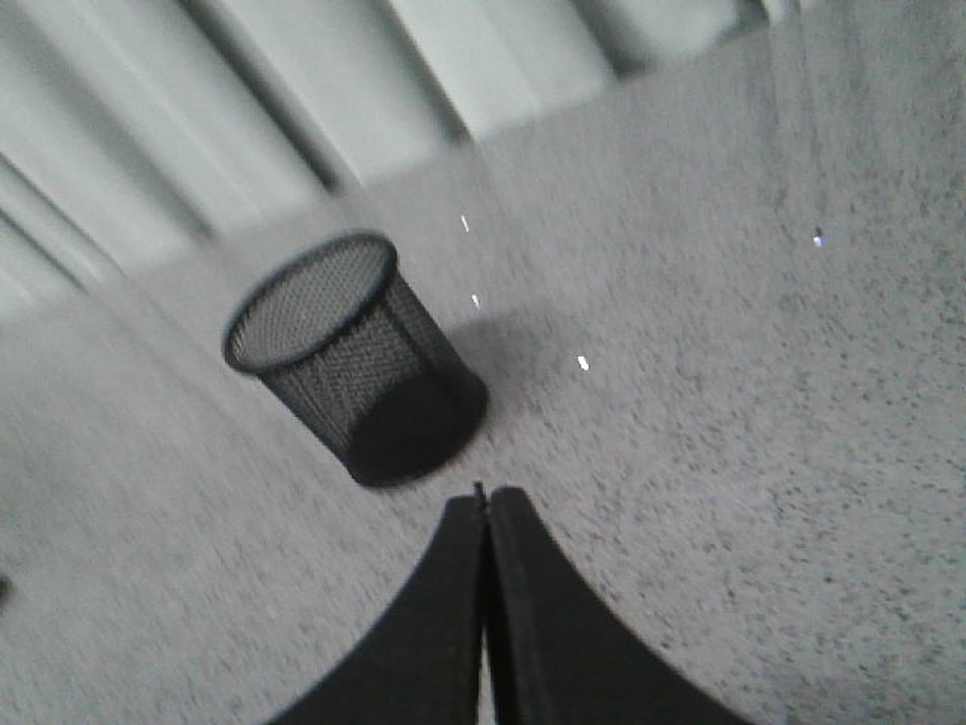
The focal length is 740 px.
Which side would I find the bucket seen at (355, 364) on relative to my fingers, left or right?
Left for the bucket seen at (355, 364).
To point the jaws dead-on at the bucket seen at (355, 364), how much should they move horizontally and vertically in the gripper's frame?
Go 5.4 centimetres left and 4.5 centimetres down.
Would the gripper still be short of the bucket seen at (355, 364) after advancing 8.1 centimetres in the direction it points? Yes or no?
yes
